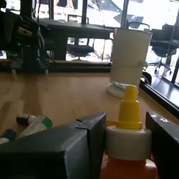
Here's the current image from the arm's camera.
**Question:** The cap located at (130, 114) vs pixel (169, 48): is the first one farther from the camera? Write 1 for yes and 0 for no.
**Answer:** 0

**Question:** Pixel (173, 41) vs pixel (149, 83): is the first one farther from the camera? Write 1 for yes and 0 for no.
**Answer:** 1

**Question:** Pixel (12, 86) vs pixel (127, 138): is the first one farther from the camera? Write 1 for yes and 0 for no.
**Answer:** 1

